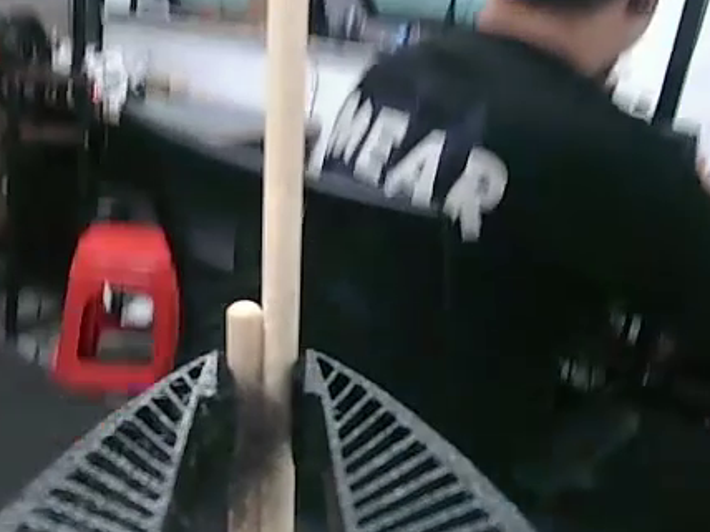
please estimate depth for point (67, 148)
206.5 cm.

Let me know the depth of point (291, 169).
Maybe 12.5 cm.

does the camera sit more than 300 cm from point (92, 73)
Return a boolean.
false

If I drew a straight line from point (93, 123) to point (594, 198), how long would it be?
Estimated: 173.4 cm.

